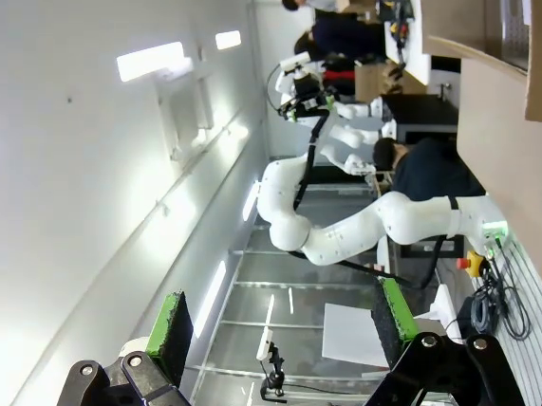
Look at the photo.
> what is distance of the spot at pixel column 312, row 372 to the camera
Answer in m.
roughly 3.128m
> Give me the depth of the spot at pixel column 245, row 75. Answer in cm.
roughly 531.5cm
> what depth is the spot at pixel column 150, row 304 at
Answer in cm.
roughly 279.1cm
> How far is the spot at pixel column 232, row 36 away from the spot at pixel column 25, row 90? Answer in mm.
roughly 3805mm
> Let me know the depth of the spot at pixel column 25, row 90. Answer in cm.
roughly 158.2cm
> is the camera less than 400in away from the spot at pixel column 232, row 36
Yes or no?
yes
